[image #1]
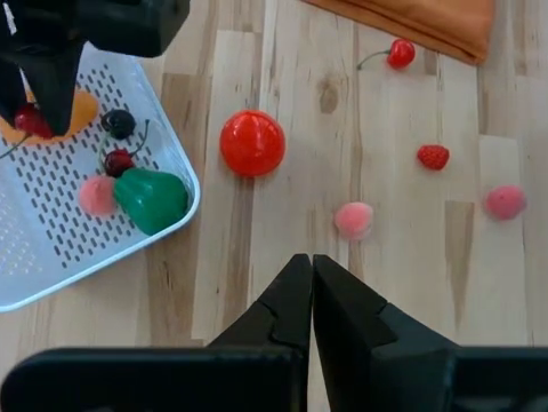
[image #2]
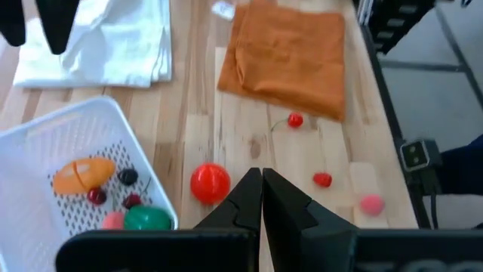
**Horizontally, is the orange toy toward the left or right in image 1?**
Left

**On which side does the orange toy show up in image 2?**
Left

